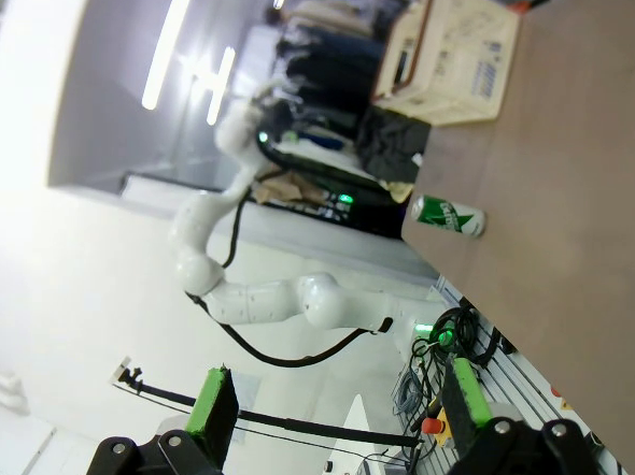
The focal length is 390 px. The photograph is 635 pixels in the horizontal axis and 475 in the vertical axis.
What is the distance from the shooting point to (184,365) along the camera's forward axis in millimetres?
1712

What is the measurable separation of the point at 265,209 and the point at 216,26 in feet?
5.14

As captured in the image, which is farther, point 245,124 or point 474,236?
point 245,124

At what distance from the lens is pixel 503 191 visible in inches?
25.25

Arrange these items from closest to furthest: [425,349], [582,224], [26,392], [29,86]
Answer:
[582,224] → [425,349] → [29,86] → [26,392]

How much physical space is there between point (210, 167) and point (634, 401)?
2.84m

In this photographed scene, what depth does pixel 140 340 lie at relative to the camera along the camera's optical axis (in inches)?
66.39

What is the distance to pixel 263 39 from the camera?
247.5cm

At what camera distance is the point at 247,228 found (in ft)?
5.85

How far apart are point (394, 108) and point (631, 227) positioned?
0.65 m

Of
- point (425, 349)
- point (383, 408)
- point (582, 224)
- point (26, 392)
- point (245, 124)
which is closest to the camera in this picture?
point (582, 224)

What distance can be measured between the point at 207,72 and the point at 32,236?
1599 mm

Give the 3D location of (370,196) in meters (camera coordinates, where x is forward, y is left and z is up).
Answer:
(1.630, -0.222, 0.174)

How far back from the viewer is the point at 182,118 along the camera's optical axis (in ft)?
8.01

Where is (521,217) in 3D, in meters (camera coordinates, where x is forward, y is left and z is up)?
(0.570, -0.325, 0.034)

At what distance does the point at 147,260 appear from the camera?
1599 mm

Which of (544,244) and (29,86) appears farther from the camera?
(29,86)

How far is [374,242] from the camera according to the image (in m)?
1.86

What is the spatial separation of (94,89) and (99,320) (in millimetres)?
1150

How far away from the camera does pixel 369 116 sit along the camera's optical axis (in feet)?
5.07

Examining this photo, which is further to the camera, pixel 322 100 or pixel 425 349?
pixel 322 100

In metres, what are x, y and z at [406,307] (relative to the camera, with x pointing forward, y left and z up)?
(0.948, -0.220, -0.174)

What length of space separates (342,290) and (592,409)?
647 millimetres
